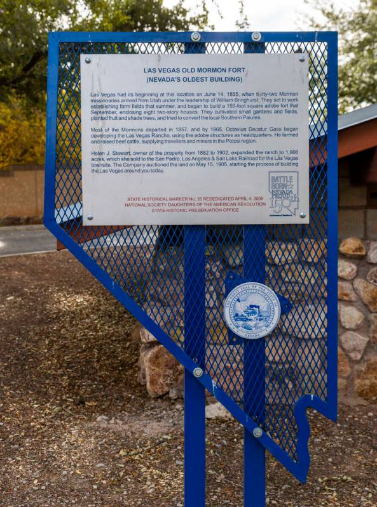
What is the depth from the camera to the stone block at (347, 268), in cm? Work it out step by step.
Edges: (347, 261), (347, 280)
Physical size across the line of sight ≈ 15.8 cm
Size in the image = 280 - 261 = 19 px
Focal length ≈ 620 px
Depth = focal length × physical size / size in the image = 620 × 15.8 / 19 = 515.6 cm
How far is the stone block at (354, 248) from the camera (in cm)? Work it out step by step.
Edges: (338, 247), (365, 247)
Physical size across the line of sight ≈ 21.9 cm
Size in the image = 365 - 338 = 27 px
Depth = focal length × physical size / size in the image = 620 × 21.9 / 27 = 502.9 cm
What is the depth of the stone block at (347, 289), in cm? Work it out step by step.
Edges: (347, 281), (347, 301)
Physical size across the line of sight ≈ 16.5 cm
Size in the image = 301 - 281 = 20 px
Depth = focal length × physical size / size in the image = 620 × 16.5 / 20 = 511.5 cm
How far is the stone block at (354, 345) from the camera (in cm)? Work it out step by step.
Edges: (339, 338), (365, 349)
Physical size across the line of sight ≈ 23.1 cm
Size in the image = √((365 - 339)² + (349 - 338)²) = 28 px
Depth = focal length × physical size / size in the image = 620 × 23.1 / 28 = 511.5 cm
